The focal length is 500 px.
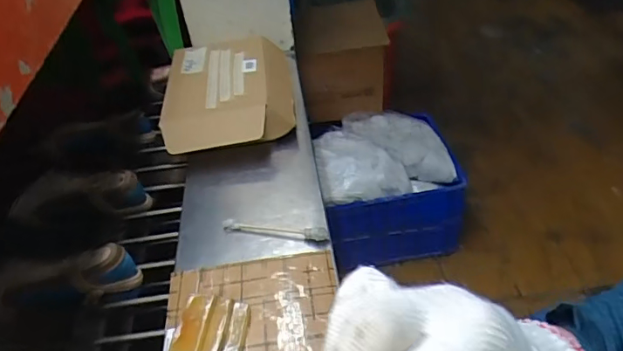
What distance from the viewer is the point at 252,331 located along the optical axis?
64.5 centimetres

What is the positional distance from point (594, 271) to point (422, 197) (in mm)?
620

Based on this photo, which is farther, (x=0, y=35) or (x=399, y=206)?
(x=399, y=206)

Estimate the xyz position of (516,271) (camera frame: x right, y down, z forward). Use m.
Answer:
(0.620, 0.292, 1.505)

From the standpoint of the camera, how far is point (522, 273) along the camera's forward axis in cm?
150.4

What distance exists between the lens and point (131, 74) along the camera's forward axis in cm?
120.6

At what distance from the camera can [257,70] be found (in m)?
1.044

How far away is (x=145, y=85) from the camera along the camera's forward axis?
121.1 centimetres

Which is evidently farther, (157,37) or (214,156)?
(157,37)

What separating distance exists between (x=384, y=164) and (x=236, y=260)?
0.871 metres

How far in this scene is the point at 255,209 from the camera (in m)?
0.824

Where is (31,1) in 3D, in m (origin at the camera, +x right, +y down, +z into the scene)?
(-0.259, -0.162, 0.461)

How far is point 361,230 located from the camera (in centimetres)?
155.6

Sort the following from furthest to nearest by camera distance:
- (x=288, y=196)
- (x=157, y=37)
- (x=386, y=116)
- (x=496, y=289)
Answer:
1. (x=386, y=116)
2. (x=496, y=289)
3. (x=157, y=37)
4. (x=288, y=196)

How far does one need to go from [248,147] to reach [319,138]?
64.3cm

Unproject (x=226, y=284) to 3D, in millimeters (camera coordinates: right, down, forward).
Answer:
(-121, 154, 705)

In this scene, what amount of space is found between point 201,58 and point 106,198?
0.384 m

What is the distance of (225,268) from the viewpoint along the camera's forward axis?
28.55 inches

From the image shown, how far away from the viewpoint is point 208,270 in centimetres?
72.8

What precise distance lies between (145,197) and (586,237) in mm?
1486

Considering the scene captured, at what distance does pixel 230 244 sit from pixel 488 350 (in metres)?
0.614

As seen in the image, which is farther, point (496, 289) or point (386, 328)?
point (496, 289)

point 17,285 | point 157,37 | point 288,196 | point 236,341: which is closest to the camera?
point 236,341
